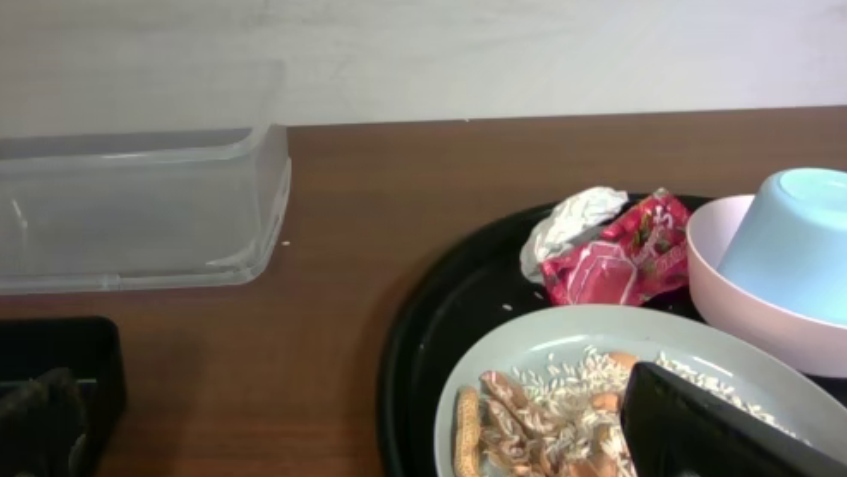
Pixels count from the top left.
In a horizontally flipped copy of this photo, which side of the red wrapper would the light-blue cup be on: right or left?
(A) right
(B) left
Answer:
B
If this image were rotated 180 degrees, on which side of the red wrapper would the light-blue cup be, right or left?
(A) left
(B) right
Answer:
A
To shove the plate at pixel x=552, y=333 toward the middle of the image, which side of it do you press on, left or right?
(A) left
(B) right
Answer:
B
